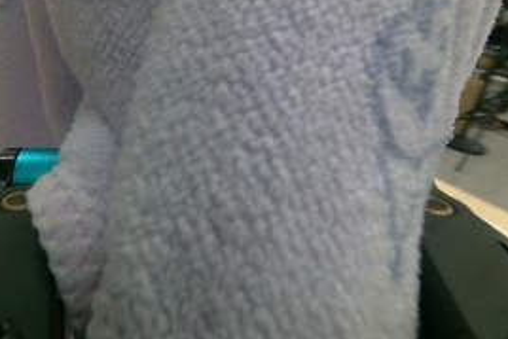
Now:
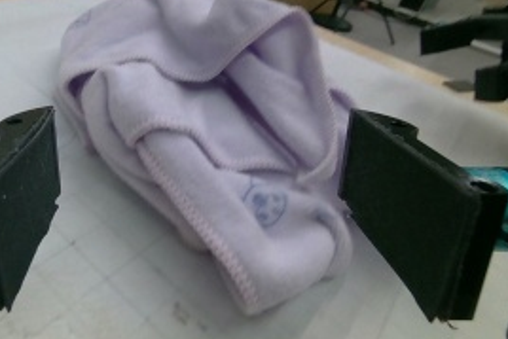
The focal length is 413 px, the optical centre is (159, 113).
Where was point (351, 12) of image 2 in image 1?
[485, 133]
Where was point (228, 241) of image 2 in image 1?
out of view
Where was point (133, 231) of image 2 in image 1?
out of view
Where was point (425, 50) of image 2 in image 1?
out of view
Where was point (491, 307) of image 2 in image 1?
out of view
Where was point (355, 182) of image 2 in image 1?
on the gripper
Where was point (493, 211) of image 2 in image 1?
on the gripper
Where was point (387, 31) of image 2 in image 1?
out of view
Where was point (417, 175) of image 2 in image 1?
on the gripper
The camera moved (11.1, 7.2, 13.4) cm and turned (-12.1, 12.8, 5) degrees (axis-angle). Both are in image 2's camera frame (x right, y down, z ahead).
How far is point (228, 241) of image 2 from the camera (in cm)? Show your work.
Same point in image 1: out of view, so can't triangulate
Depth by eye ≈ 15.9 cm
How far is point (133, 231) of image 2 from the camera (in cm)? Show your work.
Same point in image 1: out of view, so can't triangulate
Depth by eye ≈ 19.7 cm
